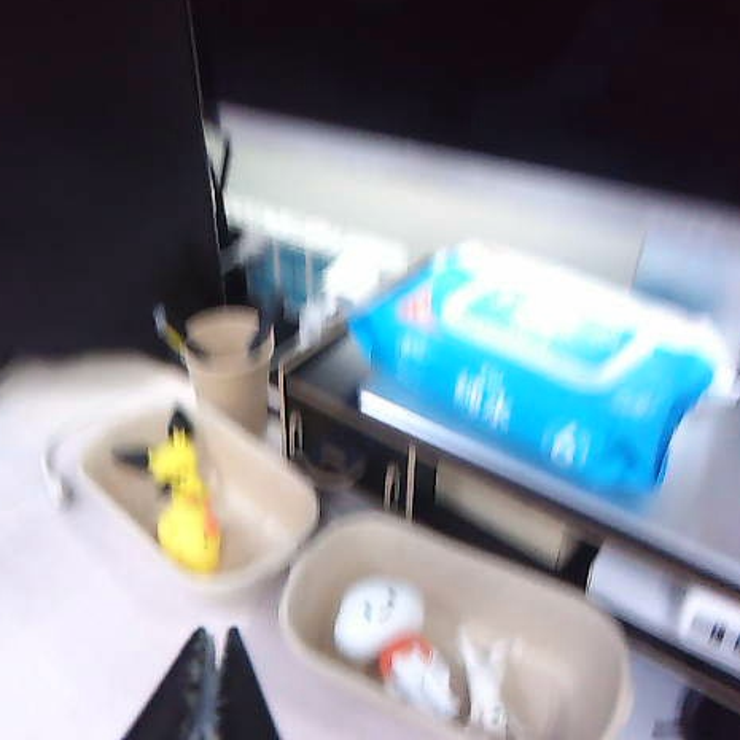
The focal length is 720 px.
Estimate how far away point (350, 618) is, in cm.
43.1
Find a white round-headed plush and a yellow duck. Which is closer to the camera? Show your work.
White round-headed plush: pixel (381, 611), depth ≈ 43.2 cm
Yellow duck: pixel (186, 525), depth ≈ 49.3 cm
Comparison: 43.2 < 49.3
Closer to the camera: white round-headed plush
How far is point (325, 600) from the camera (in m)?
0.458
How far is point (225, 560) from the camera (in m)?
0.511
